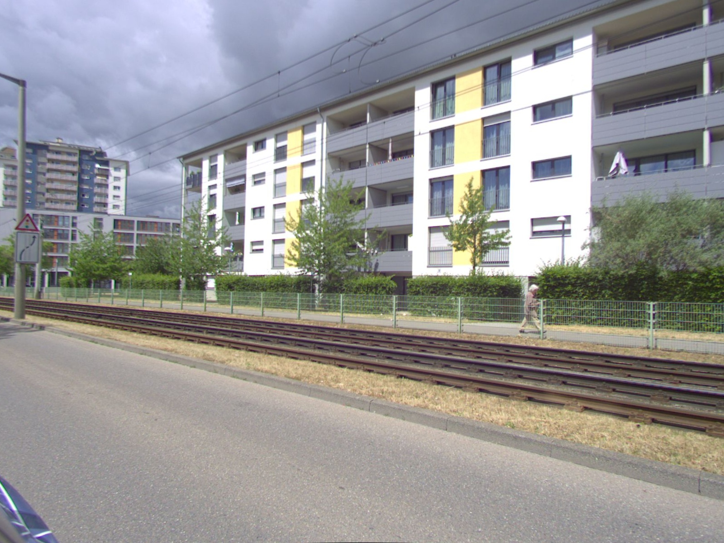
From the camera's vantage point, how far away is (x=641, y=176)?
18951mm

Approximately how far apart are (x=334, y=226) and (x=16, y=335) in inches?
646

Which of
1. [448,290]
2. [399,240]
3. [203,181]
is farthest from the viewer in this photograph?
[203,181]

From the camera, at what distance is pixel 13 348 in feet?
32.4

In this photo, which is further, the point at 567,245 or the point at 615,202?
the point at 567,245

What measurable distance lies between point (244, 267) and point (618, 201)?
29030mm

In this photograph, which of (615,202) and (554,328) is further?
(615,202)

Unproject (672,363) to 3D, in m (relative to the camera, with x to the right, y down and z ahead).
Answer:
(6.19, 1.79, 8.99)

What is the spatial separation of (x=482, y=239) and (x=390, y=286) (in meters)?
5.13

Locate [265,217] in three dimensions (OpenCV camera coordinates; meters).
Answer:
(-7.71, -4.18, 36.18)

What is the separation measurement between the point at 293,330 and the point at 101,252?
122 feet

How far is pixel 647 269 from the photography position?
15.3 m

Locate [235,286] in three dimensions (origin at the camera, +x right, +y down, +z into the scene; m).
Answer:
(-8.63, 0.97, 30.84)

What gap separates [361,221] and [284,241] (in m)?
10.6

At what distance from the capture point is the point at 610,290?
624 inches

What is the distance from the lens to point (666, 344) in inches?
410

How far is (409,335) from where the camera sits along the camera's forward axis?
13.2m

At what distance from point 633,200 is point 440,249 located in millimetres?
10998

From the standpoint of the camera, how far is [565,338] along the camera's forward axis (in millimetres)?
11823

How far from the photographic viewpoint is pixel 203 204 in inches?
1683

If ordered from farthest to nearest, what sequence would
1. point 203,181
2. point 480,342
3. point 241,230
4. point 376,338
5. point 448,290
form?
point 203,181 → point 241,230 → point 448,290 → point 376,338 → point 480,342

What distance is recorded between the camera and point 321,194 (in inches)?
1072

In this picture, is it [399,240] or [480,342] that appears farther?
[399,240]
